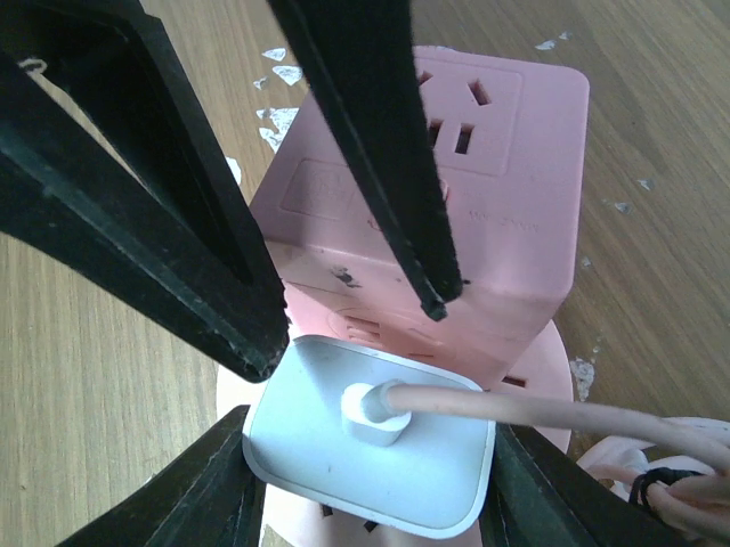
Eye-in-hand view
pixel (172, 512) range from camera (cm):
5.9
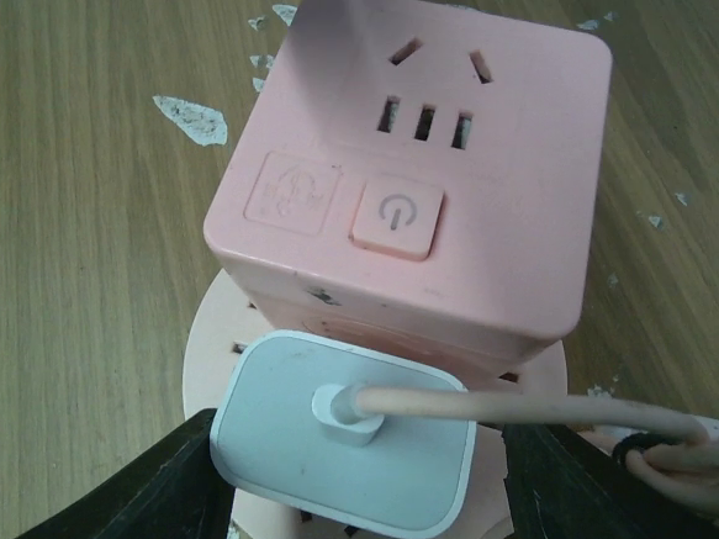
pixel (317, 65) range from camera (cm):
8.6
